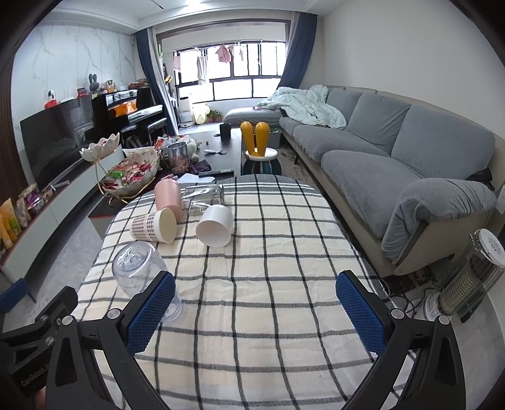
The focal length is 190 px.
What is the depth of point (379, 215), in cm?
61.7
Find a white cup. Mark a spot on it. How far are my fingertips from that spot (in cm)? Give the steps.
Where the fingertips would meet: pixel (257, 270), depth ≈ 12.9 cm
White cup: pixel (214, 228), depth ≈ 34.8 cm
Forward = object depth - fingertip depth = 34.8 - 12.9 = 21.9 cm
Right of the fingertips ≈ -7.5 cm
Down from the fingertips ≈ -1.5 cm
Total distance = sqrt(forward^2 + right^2 + down^2) = sqrt(21.9^2 + (-7.5)^2 + (-1.5)^2) = 23.2 cm
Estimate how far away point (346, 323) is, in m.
0.235
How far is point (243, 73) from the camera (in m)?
3.734
